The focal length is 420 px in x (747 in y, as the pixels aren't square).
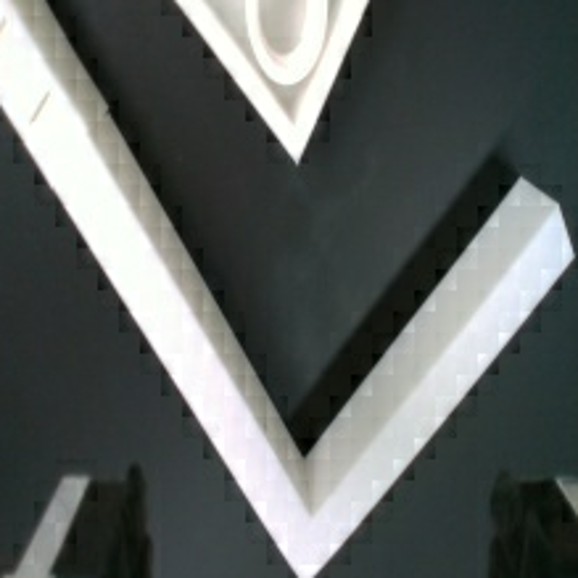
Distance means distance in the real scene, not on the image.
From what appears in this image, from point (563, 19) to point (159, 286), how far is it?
20.9 centimetres

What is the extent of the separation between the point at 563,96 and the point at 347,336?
0.432ft

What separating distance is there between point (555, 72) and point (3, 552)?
333mm

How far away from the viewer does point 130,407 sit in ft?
0.744

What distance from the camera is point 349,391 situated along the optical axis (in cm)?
23.8

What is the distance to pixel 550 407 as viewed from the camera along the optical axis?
0.852 feet

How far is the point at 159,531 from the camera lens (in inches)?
9.66

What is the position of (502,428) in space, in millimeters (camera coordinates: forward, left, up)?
(259, -133, -49)

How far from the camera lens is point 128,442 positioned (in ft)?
0.758

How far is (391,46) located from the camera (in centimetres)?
20.0

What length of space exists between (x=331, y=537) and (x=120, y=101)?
16.3 centimetres

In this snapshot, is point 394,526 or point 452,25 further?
point 394,526

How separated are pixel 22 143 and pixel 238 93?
0.325ft

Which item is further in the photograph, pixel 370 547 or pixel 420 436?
pixel 370 547

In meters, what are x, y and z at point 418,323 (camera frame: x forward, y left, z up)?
(0.223, -0.069, -0.010)

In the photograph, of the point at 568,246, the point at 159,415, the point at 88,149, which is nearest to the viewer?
the point at 88,149

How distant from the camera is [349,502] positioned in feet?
0.730

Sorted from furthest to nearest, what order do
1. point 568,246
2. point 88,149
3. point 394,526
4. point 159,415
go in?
1. point 394,526
2. point 159,415
3. point 568,246
4. point 88,149

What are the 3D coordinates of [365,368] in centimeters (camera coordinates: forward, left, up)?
(23.6, -4.3, -2.5)

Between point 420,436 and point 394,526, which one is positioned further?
point 394,526

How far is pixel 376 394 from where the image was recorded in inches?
8.76

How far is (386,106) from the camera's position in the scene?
0.205 metres

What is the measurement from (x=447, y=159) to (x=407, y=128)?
2.4cm
